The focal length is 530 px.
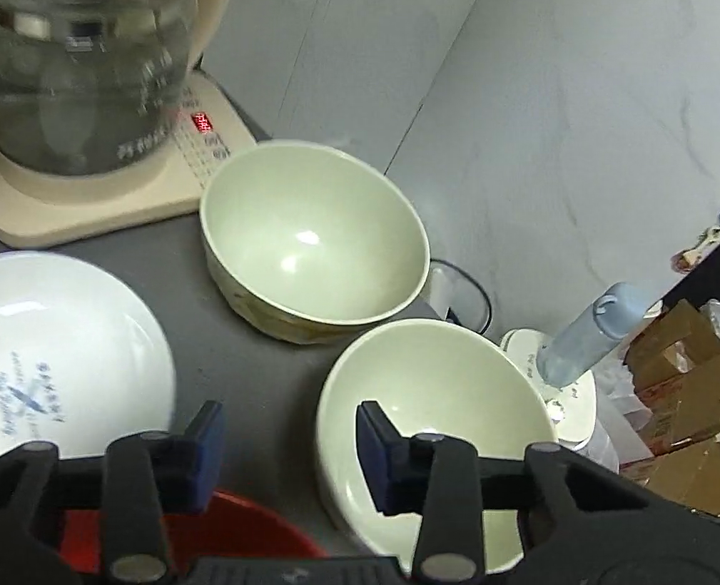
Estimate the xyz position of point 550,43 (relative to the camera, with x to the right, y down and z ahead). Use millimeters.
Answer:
(319, -396, 756)

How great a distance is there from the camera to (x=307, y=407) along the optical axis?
1.071 ft

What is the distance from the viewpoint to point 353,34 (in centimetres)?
66.4

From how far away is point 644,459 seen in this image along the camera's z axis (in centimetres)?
88.9

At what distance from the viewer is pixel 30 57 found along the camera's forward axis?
22.7cm

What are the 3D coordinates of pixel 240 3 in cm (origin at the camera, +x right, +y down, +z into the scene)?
(-11.7, -30.2, 48.6)

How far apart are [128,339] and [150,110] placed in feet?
0.457

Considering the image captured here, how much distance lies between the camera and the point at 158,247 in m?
0.352

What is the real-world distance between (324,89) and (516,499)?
2.324ft

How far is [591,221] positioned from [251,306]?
2.401 feet

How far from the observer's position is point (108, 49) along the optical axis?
24.3 cm

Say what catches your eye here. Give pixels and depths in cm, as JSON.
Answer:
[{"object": "red dish", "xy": [241, 525], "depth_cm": 21.0}, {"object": "cream bowl", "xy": [430, 381], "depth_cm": 32.1}]

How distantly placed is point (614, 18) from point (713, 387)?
70.2 centimetres

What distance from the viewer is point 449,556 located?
64 millimetres

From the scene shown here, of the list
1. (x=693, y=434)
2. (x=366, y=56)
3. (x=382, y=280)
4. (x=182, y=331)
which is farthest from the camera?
(x=693, y=434)

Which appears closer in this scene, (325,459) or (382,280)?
(325,459)

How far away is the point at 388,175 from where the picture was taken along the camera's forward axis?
1.118 m

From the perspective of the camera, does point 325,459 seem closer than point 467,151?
Yes
